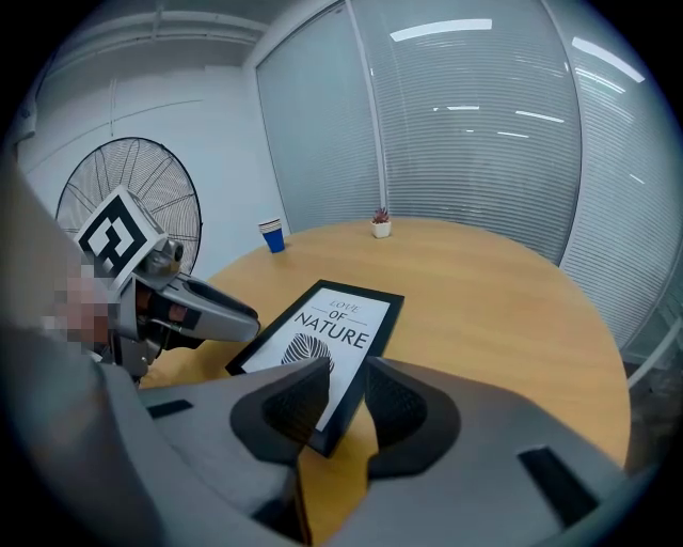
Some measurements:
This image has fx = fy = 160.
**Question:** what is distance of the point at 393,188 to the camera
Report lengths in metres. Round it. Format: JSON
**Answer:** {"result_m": 0.89}

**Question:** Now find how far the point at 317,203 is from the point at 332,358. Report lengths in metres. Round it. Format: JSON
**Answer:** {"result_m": 1.34}

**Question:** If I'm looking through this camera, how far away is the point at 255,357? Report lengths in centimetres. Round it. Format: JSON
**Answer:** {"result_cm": 17}

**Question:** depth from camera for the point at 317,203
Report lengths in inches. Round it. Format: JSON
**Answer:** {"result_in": 51}

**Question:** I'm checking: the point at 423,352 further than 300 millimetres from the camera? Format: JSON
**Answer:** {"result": false}

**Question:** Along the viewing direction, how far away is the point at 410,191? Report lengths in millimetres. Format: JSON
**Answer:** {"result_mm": 847}

